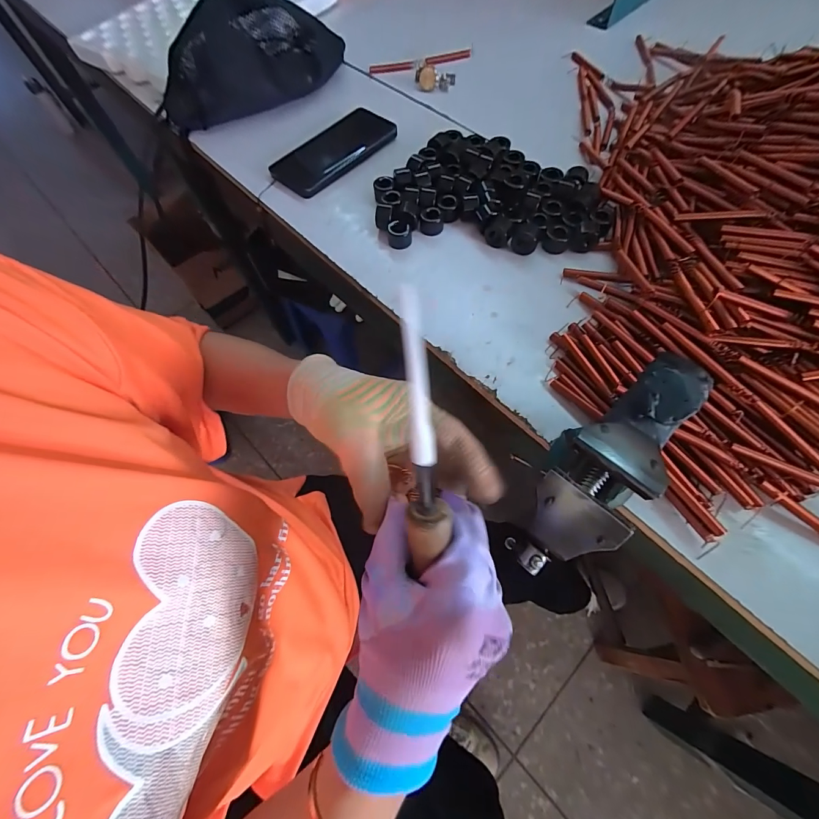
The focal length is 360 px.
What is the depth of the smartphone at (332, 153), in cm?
47.0
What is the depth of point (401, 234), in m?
0.389
